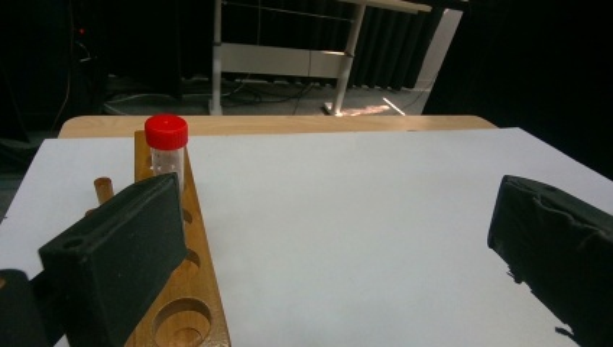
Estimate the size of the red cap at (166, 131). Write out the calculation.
Physical size ~ 1.9 cm
Endpoints: (166, 114), (166, 149)
Size in pixels = 149 - 114 = 35 px
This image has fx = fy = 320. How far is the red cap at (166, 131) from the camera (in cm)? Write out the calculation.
Depth = focal length * physical size / size in pixels = 320 * 1.9 / 35 = 17.4 cm
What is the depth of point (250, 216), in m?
0.31
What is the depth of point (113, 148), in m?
0.35
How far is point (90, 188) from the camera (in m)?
0.30
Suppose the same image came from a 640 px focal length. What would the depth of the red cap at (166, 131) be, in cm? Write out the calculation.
Depth = focal length * physical size / size in pixels = 640 * 1.9 / 35 = 34.7 cm
